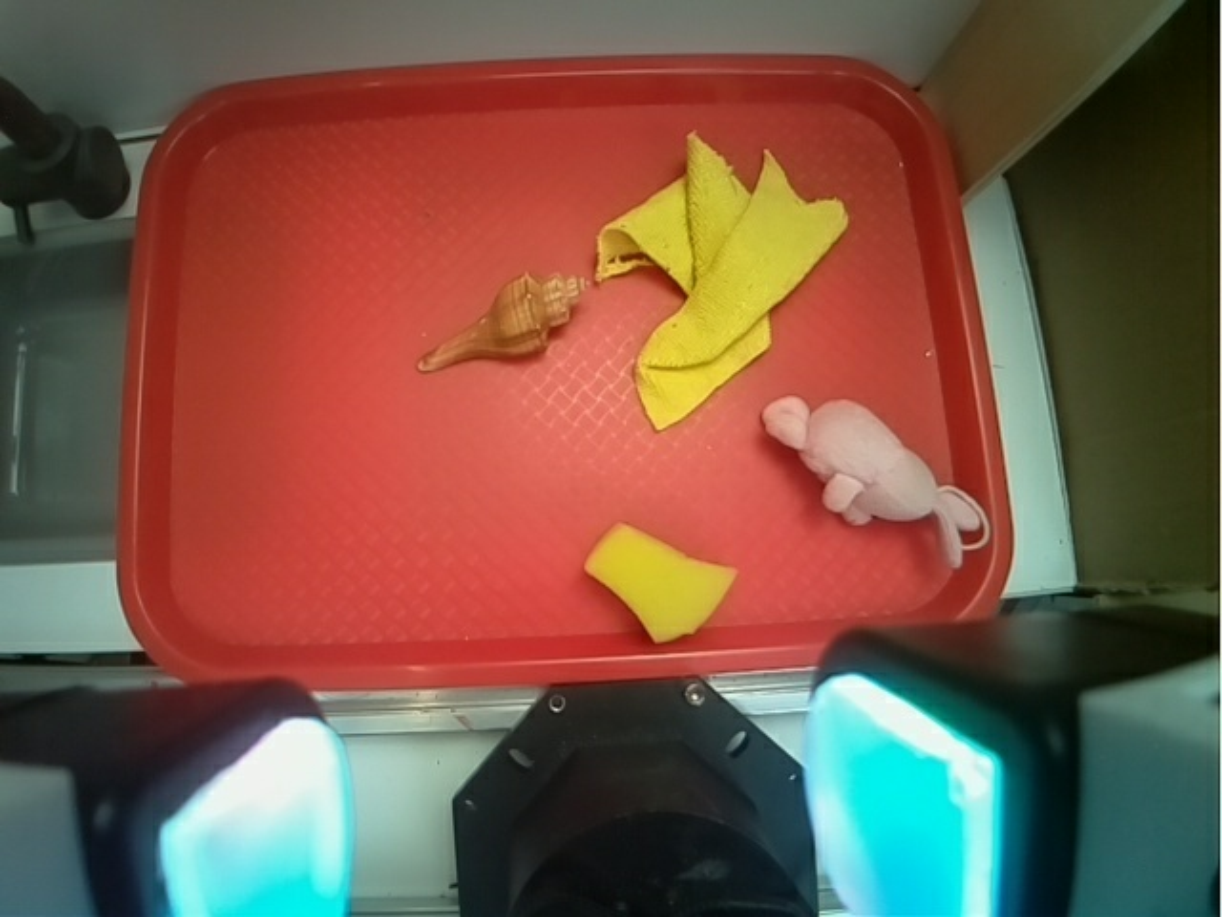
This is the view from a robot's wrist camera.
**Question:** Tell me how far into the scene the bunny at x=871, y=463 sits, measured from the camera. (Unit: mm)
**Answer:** 264 mm

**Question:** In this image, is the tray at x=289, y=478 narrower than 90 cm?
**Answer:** Yes

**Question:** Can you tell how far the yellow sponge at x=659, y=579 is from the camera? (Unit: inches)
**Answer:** 10.4 in

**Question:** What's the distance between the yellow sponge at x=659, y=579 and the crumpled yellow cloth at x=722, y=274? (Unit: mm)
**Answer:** 140 mm

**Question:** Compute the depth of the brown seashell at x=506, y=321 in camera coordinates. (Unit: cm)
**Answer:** 28.1 cm

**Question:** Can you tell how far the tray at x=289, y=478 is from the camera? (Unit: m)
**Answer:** 0.300 m

